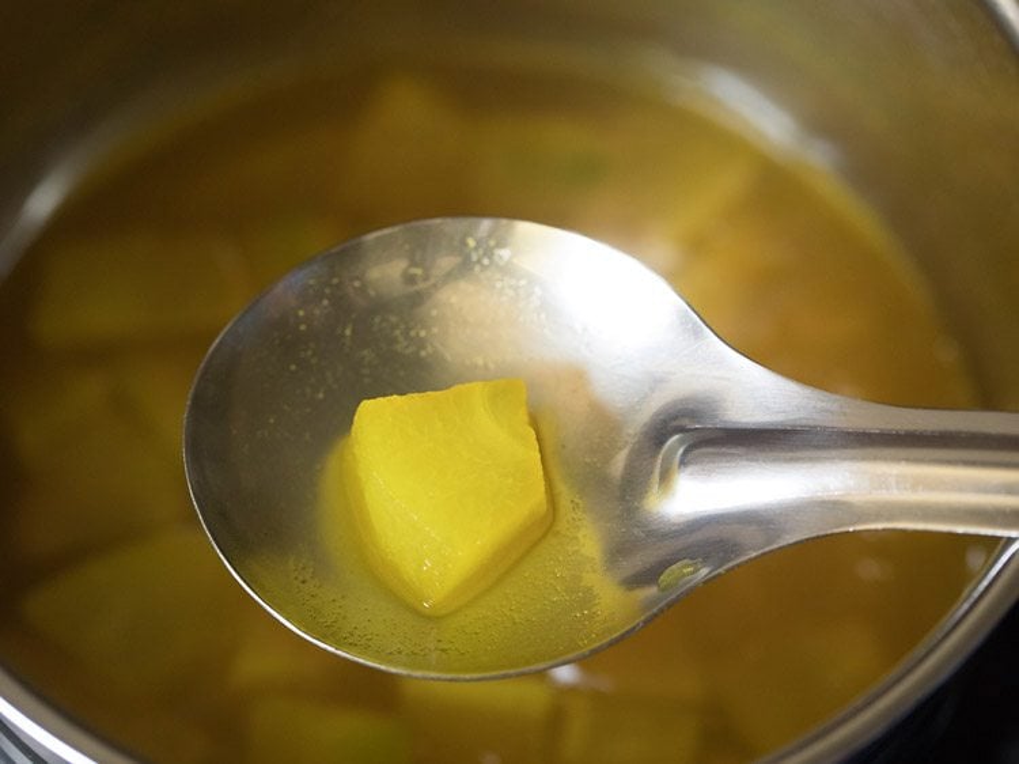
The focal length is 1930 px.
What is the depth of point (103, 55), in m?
0.28
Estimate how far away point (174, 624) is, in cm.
23.9
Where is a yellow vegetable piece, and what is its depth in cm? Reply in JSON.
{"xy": [446, 488], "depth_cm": 19.9}
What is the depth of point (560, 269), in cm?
22.2
